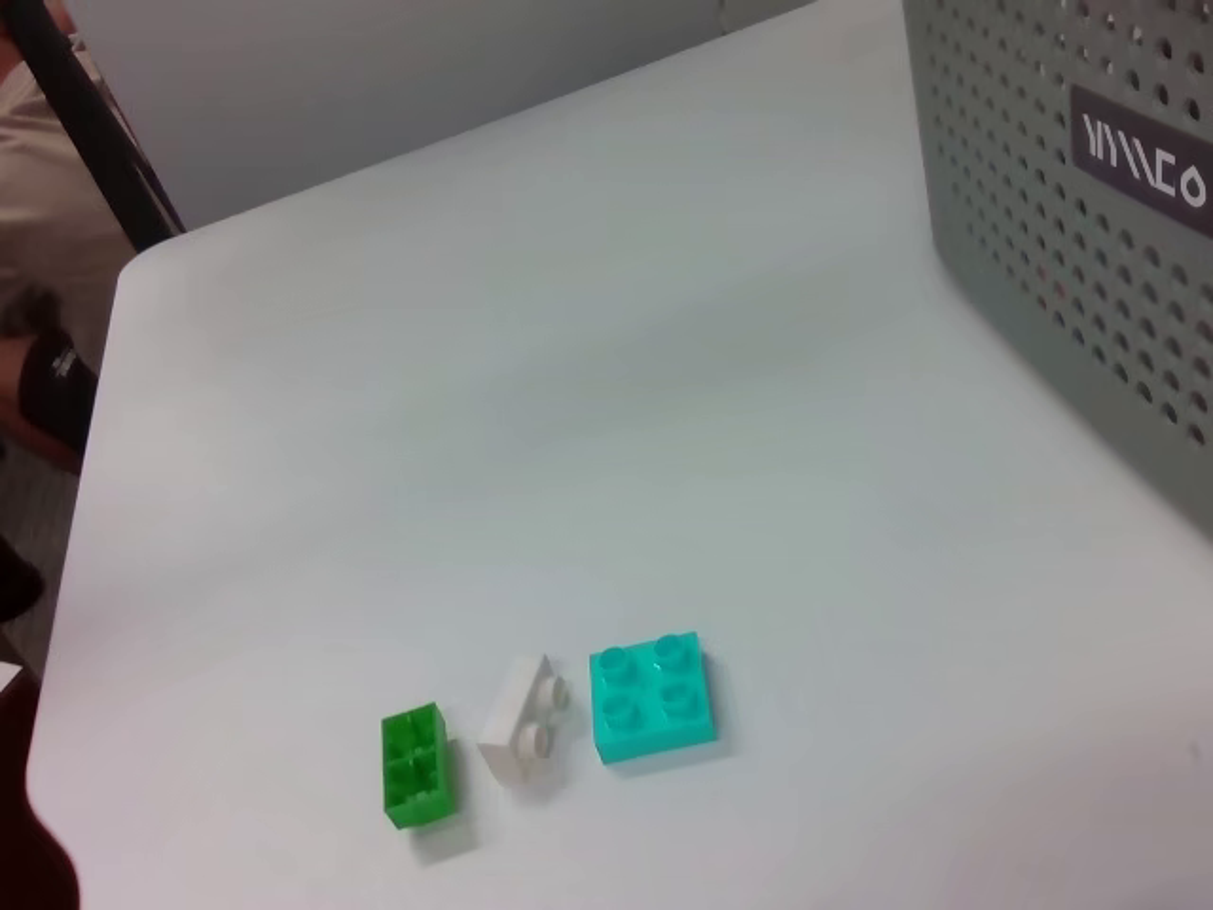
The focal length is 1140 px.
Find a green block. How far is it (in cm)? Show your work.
Location: (419, 764)
Edge pixels: (408, 712), (423, 825)
Span in the image = sqrt((423 - 408)**2 + (825 - 712)**2) = 114 px
Physical span ~ 3.2 cm
Distance = focal length * physical span / span in the image = 1140 * 3.2 / 114 = 32.0 cm
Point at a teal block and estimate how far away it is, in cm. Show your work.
Location: (654, 696)
Edge pixels: (591, 710), (710, 685)
Span in the image = sqrt((710 - 591)**2 + (710 - 685)**2) = 122 px
Physical span ~ 3.3 cm
Distance = focal length * physical span / span in the image = 1140 * 3.3 / 122 = 30.8 cm
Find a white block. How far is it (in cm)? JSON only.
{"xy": [524, 721], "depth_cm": 31.1}
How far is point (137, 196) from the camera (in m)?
1.04
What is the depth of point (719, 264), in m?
0.49
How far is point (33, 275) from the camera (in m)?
1.30
